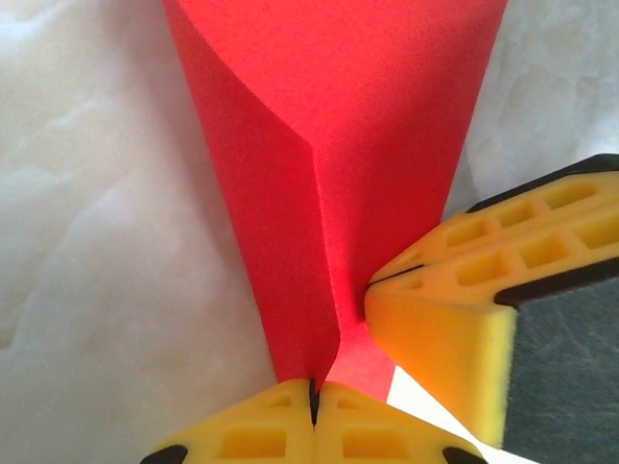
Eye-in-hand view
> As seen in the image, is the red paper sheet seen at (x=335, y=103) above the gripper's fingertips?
Yes.
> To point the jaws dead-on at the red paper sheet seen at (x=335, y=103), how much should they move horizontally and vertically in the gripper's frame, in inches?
Move the gripper 0.2 inches to the right and 2.4 inches up.
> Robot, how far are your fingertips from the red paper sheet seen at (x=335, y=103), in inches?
It measures 2.7 inches.
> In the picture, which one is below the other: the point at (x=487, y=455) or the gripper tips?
The point at (x=487, y=455) appears below the gripper tips in the picture.
